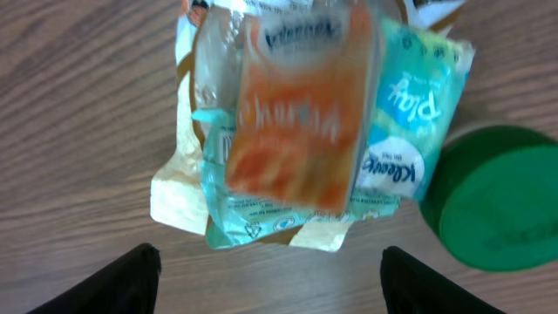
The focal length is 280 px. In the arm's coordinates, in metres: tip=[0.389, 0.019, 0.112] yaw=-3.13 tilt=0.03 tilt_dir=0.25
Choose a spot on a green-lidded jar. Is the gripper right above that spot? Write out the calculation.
Green-lidded jar: at (489, 205)
Going straight down, the gripper lands at: (282, 135)
Error right in the image ≈ 0.090 m
Error up in the image ≈ 0.002 m
Image right, in the arm's axes = (cos(yaw), sin(yaw)) = (cos(-3.13), sin(-3.13)) = (-1.000, -0.012)
Image up, in the arm's axes = (-sin(yaw), cos(yaw)) = (0.012, -1.000)
Move = error right × image right + error up × image up = 0.090 × (-1.000, -0.012) + 0.002 × (0.012, -1.000) = (-0.090, -0.003) m
New position = tip + move = (0.389, 0.019) + (-0.090, -0.003) = (0.299, 0.016) m
Length of the move = √((-0.090)² + (-0.003)²) = 0.090 m
Lined up (within 0.02 m)? 0.090 ≥ 0.02, so no
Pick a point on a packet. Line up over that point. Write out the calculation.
Packet: at (427, 61)
Going straight down, the gripper lands at: (282, 135)
Error right in the image ≈ 0.062 m
Error up in the image ≈ 0.058 m
Image right, in the arm's axes = (cos(yaw), sin(yaw)) = (cos(-3.13), sin(-3.13)) = (-1.000, -0.012)
Image up, in the arm's axes = (-sin(yaw), cos(yaw)) = (0.012, -1.000)
Move = error right × image right + error up × image up = 0.062 × (-1.000, -0.012) + 0.058 × (0.012, -1.000) = (-0.061, -0.059) m
New position = tip + move = (0.389, 0.019) + (-0.061, -0.059) = (0.328, -0.040) m
Length of the move = √((-0.061)² + (-0.059)²) = 0.085 m
Lined up to begin with (within 0.02 m)? 0.085 ≥ 0.02, so no
